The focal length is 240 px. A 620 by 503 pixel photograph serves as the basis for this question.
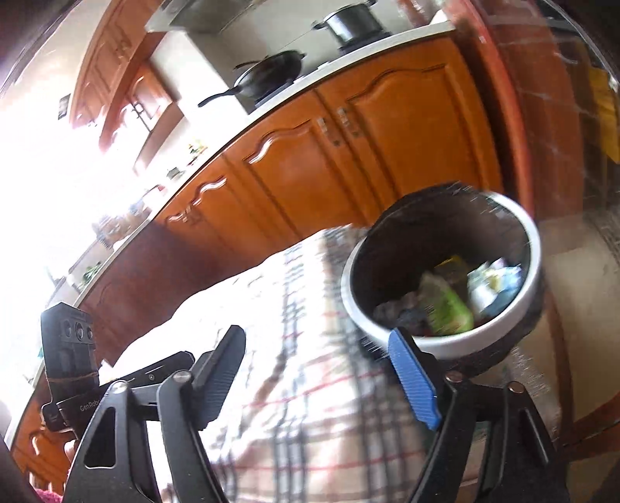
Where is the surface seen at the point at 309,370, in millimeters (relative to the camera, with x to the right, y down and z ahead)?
(-4, 94, 200)

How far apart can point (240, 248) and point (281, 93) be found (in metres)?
0.77

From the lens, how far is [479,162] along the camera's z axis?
53.3 cm

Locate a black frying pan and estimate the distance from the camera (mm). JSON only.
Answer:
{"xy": [271, 73], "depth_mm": 672}

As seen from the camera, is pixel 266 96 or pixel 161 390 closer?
pixel 161 390

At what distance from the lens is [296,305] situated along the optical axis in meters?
0.28

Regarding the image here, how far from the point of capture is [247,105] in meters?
0.90

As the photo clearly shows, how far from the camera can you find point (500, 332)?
119 mm

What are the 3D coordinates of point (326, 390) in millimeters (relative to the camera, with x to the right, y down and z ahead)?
(10, 102, 177)

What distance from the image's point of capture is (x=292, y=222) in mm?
933

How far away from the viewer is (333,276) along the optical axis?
11.35 inches

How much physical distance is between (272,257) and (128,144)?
166.6 centimetres

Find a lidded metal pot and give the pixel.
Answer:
(350, 23)

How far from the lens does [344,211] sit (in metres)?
0.82

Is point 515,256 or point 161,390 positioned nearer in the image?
point 161,390

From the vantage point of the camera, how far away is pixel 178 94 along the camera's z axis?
2.877 ft

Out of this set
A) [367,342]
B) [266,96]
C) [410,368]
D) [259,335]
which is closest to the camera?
[410,368]

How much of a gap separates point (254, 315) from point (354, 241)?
186mm

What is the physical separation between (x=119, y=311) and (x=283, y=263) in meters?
1.27
